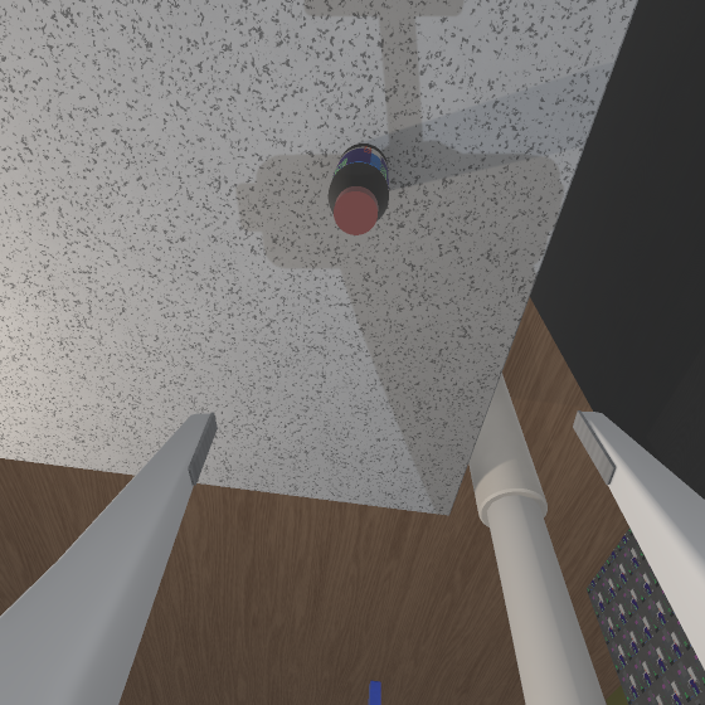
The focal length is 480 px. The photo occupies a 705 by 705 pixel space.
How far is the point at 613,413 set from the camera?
2.874ft

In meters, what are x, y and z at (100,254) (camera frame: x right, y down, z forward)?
(-0.258, -0.100, 0.488)

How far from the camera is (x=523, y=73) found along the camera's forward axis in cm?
38.0

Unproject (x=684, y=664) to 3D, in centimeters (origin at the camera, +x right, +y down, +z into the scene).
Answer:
(110.9, 104.2, 159.8)

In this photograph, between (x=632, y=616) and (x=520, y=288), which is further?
(x=632, y=616)

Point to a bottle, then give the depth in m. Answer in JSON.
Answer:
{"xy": [359, 189], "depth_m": 0.319}

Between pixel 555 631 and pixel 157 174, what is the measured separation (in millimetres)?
576

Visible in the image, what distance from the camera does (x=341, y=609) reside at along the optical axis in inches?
96.86

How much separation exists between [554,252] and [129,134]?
1087 mm

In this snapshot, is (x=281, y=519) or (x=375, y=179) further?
(x=281, y=519)

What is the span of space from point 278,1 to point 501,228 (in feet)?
0.858

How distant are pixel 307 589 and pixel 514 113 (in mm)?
2438

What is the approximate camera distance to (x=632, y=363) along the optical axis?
83.9 cm

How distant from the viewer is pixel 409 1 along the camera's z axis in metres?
0.359

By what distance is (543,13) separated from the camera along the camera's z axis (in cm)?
35.8

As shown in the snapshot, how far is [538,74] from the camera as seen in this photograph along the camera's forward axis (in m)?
0.380

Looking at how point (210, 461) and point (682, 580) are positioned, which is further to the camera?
point (210, 461)

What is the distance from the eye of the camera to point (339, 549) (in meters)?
2.178
